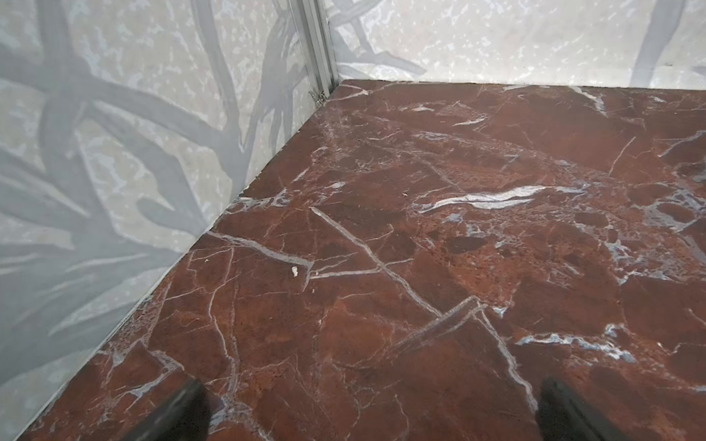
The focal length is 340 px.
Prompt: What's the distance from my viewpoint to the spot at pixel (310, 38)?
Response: It's 45.3 centimeters away.

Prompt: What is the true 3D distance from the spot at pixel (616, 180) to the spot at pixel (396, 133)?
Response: Roughly 19.6 centimeters in a straight line.

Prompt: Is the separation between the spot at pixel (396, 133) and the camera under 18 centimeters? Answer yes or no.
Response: No

